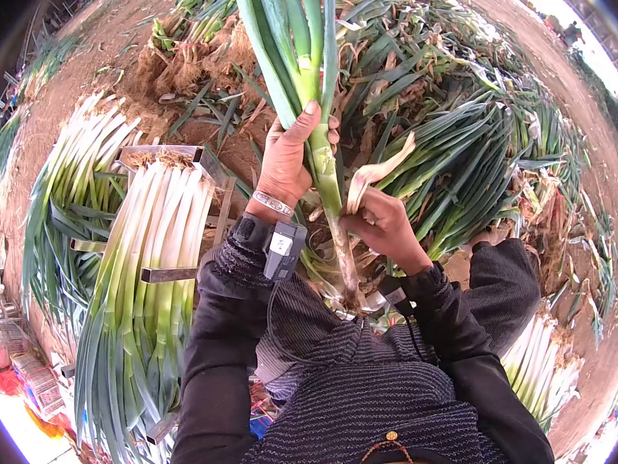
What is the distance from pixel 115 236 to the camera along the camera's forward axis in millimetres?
467

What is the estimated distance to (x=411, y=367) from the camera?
0.837 feet

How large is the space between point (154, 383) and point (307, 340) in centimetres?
40.8

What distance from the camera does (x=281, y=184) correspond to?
28.3 cm

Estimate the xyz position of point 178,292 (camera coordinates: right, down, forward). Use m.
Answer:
(-0.315, 0.143, 0.498)

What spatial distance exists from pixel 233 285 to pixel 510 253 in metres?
0.680

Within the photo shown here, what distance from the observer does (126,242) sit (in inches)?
17.48

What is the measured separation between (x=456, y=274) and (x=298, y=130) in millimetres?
800

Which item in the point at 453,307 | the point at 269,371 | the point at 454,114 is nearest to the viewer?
the point at 453,307

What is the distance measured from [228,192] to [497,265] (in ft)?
2.470

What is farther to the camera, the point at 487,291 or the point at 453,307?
the point at 487,291

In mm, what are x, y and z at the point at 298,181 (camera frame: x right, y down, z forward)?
(-13, -63, 293)

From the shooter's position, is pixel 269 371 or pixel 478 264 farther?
pixel 478 264

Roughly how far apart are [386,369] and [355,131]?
2.514ft

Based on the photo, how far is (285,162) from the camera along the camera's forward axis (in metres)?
0.271

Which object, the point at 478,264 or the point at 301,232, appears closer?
the point at 301,232

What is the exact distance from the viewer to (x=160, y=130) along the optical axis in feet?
2.464

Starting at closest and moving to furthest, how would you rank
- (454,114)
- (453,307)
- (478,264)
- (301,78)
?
(301,78) < (453,307) < (478,264) < (454,114)

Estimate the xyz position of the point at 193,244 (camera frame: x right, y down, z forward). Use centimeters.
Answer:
(-29.0, 3.0, 54.6)

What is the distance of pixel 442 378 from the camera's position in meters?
0.232

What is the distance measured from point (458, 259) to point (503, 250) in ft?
0.775

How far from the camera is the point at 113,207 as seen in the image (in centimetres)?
72.3

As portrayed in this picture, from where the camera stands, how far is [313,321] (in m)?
0.392
